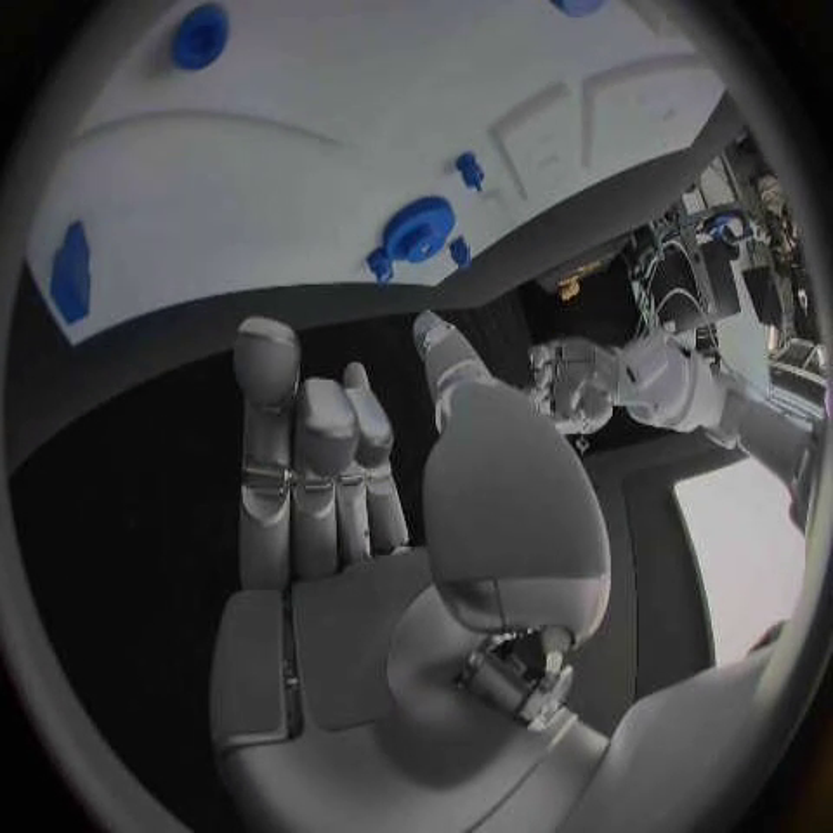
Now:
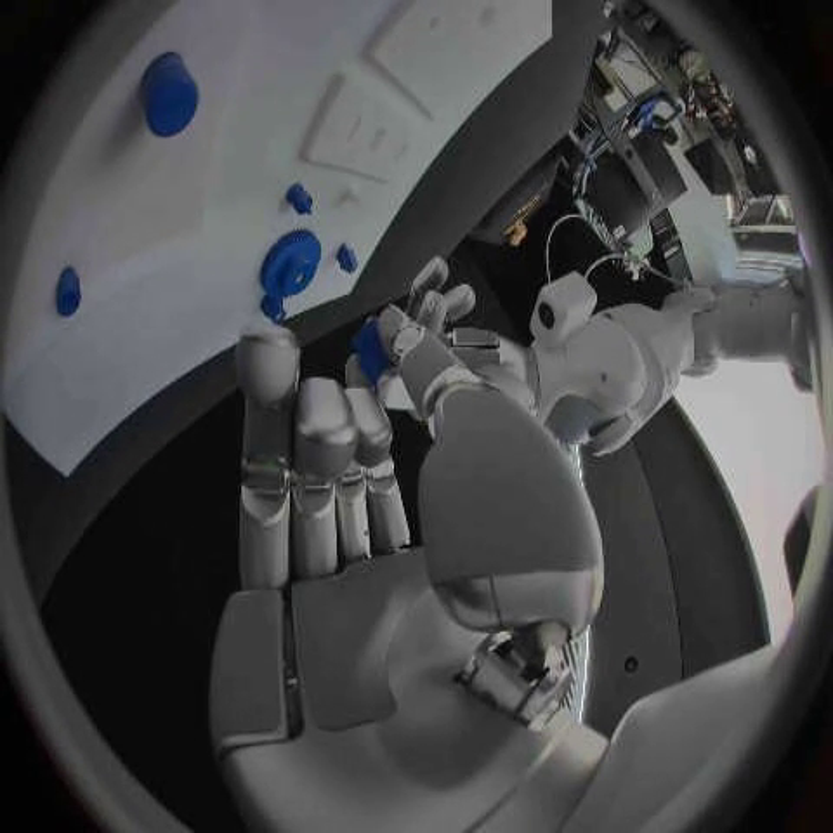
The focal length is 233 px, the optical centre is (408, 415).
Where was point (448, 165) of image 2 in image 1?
[566, 210]
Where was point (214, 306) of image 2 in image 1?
[327, 229]
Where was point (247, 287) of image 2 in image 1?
[364, 231]
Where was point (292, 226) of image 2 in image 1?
[441, 193]
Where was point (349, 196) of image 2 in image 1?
[496, 195]
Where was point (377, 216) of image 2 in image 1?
[498, 226]
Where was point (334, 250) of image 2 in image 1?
[450, 238]
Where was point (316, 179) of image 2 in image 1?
[487, 162]
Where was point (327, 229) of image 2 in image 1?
[460, 215]
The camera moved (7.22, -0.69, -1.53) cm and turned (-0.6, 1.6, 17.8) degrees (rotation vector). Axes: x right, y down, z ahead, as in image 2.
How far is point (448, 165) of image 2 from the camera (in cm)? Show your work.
In image 1: (566, 210)
Lens distortion: too large to triangulate
Depth by eye ≈ 23.5 cm
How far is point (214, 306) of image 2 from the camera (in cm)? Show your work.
In image 1: (327, 229)
Lens distortion: too large to triangulate
Depth by eye ≈ 14.0 cm
